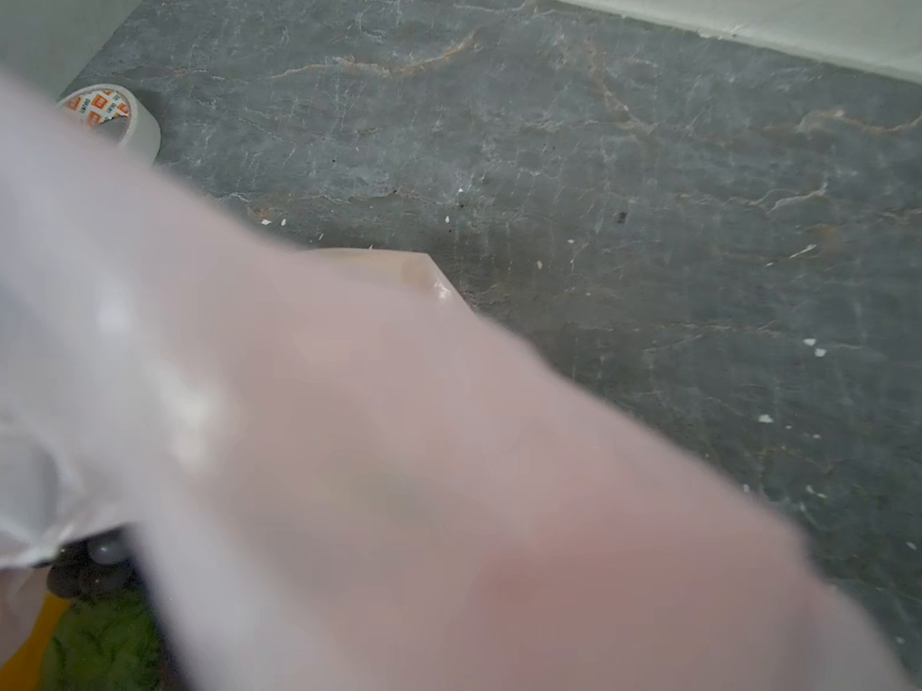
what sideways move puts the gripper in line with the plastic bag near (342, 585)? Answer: Estimate: 3.5 centimetres left.
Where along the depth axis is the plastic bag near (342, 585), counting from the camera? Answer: The depth is 12.5 centimetres.
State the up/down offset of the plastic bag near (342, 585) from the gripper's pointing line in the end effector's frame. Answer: Looks like 3.4 centimetres down.
